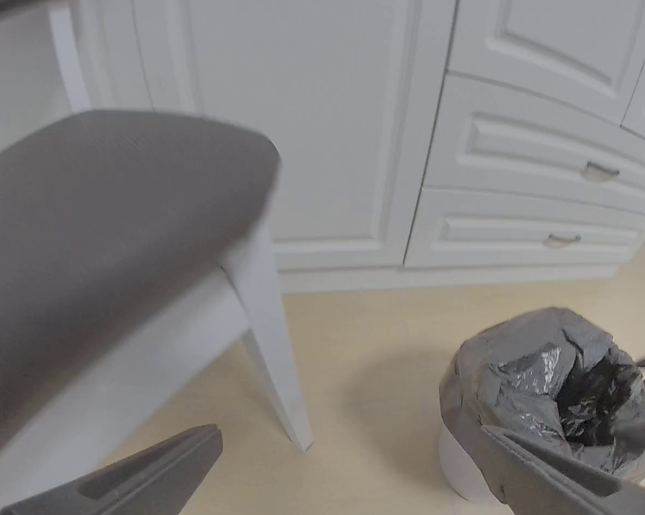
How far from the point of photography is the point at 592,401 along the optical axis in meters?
0.240

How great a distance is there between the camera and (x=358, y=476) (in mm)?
346

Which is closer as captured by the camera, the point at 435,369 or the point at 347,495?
the point at 347,495

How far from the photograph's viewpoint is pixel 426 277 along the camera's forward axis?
24.03 inches

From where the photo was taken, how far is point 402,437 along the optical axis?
38.7 centimetres

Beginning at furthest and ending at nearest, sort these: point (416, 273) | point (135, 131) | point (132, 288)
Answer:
point (416, 273) → point (135, 131) → point (132, 288)

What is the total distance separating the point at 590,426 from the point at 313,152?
547mm

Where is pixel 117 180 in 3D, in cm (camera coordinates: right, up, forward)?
(-7.4, 2.9, 8.9)

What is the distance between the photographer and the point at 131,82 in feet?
1.036

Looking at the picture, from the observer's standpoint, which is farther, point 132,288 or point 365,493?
point 365,493

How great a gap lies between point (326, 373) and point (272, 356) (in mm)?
339

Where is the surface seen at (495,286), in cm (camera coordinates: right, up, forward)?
(43.8, -6.5, 63.5)

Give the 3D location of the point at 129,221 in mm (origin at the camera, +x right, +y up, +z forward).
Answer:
(-54, 11, 71)

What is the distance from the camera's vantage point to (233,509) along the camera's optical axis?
0.306m

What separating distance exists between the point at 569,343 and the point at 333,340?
40.3 centimetres

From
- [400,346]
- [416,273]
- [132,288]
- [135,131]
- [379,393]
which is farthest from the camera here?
[416,273]

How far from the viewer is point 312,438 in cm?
37.2

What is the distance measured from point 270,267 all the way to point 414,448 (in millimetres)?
414

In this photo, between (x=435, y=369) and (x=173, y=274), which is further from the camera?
(x=435, y=369)

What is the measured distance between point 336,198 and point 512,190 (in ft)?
1.077

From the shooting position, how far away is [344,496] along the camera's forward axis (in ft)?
1.060

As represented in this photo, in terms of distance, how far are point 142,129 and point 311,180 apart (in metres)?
0.315

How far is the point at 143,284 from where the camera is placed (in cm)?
6.9
